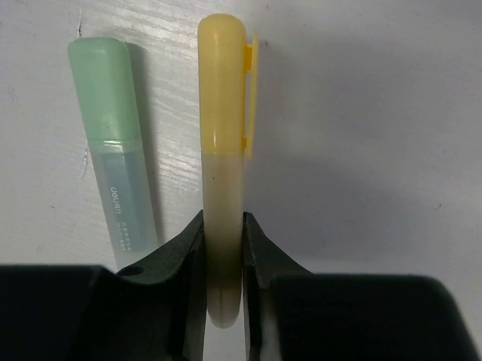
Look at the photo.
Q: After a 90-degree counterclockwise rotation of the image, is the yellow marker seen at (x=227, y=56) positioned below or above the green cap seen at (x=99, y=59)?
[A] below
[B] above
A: B
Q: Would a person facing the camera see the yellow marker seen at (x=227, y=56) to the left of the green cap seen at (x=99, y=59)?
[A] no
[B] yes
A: B
